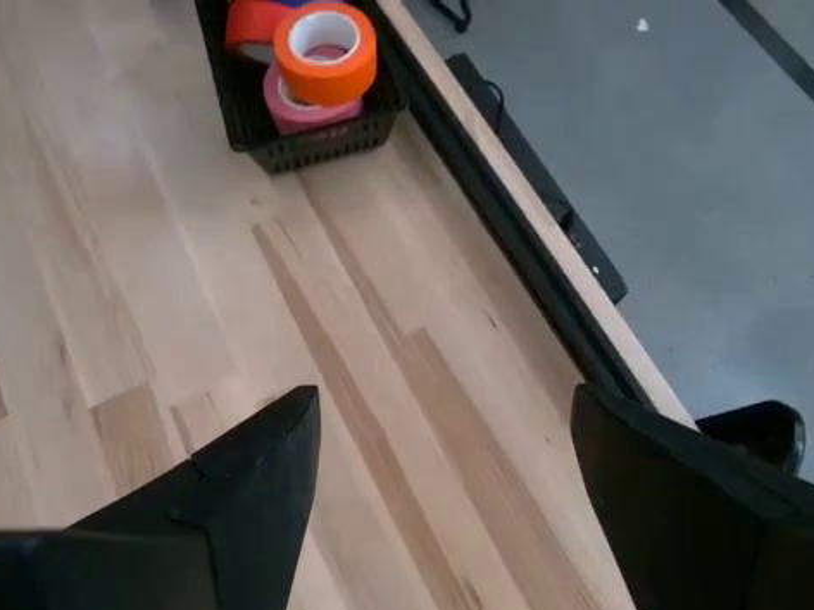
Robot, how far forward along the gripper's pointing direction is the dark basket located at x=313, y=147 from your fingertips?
28.1 cm
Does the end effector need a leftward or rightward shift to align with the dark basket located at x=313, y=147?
Left
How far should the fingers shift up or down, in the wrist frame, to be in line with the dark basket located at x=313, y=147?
2.8 cm up
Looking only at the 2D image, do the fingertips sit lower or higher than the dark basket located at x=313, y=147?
Lower
